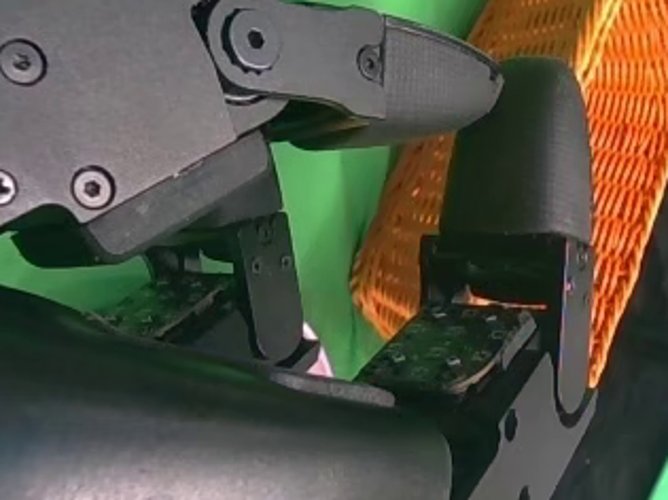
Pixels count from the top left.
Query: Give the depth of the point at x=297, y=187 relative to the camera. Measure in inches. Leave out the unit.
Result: 13.4
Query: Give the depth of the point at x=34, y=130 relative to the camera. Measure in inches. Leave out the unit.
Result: 3.8
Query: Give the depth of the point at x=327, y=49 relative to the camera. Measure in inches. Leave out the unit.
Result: 4.8
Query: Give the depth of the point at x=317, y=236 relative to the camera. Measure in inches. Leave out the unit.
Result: 14.0
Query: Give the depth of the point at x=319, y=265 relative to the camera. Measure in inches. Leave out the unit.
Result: 14.2
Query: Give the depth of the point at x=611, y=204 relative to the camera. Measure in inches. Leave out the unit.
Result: 19.8
